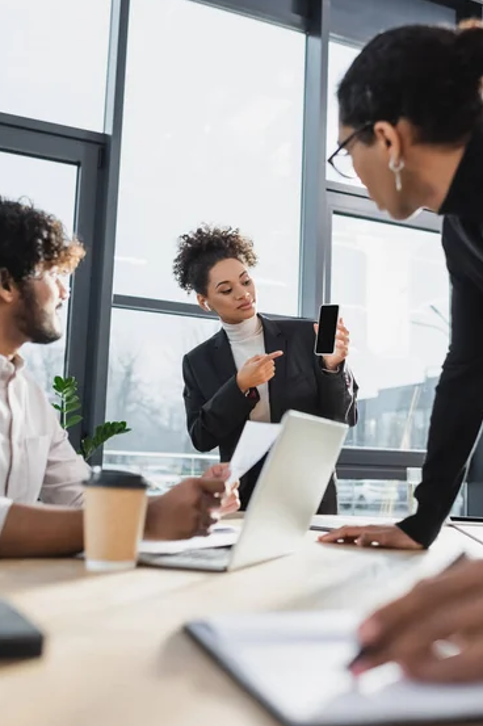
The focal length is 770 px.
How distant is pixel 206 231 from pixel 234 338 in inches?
17.8

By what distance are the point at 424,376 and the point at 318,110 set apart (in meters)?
1.41

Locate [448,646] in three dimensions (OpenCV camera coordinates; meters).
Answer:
(0.15, 0.21, 0.56)

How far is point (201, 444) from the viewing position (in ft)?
7.84

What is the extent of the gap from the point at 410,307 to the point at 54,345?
71.5 inches

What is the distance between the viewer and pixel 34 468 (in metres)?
1.45

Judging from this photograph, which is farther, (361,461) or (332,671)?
(361,461)

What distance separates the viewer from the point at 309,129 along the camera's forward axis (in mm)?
3797

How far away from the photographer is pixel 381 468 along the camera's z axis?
12.1 feet

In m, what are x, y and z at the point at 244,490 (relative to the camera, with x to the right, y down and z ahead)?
(0.01, 0.36, 2.22)

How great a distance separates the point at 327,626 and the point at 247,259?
222cm

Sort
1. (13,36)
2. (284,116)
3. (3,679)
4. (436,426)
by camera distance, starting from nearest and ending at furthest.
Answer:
(3,679) → (436,426) → (13,36) → (284,116)

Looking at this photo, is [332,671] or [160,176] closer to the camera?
[332,671]

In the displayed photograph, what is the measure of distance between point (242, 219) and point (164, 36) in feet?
3.00

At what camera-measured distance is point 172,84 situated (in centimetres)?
351

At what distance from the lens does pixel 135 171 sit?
337 centimetres

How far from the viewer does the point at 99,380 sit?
312 centimetres

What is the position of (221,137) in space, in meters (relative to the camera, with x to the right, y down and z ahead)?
(-0.09, -1.05, 3.59)

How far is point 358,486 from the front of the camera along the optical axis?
3650 mm

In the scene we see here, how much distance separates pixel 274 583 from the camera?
90cm

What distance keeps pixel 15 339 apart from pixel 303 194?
7.71ft

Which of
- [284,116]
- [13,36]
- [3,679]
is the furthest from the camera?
[284,116]

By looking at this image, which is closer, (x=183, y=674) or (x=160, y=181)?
(x=183, y=674)
